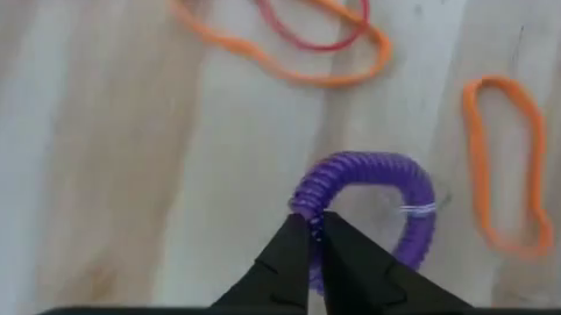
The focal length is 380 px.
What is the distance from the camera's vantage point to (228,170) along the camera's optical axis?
134mm

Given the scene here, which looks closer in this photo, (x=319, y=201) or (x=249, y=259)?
(x=319, y=201)

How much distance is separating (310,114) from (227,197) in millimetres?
42

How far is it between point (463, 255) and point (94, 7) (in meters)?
0.164

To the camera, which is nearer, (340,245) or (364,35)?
(340,245)

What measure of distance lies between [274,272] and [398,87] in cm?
9.8

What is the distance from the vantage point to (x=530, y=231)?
157mm

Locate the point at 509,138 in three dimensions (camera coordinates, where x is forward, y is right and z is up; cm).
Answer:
(15.1, 9.2, 0.8)

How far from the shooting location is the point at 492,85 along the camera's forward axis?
0.148 m

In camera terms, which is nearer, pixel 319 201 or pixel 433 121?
pixel 319 201

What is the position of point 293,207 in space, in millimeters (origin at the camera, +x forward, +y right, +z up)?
(109, 4, -14)

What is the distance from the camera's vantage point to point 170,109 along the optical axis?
129 mm

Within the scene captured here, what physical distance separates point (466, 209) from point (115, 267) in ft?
0.442

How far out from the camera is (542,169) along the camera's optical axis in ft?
0.508

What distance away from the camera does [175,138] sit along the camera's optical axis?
0.426 ft

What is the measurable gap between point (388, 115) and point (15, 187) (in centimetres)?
13.2

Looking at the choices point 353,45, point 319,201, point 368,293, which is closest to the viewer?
point 368,293

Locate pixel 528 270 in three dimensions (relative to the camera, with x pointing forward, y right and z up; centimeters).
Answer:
(15.8, 10.6, -4.8)

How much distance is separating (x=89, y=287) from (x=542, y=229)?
0.591ft

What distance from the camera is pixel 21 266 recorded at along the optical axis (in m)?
0.125

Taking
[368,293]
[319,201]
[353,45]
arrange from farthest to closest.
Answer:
[353,45], [319,201], [368,293]

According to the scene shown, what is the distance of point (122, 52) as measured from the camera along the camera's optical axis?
125mm

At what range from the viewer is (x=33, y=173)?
0.405ft
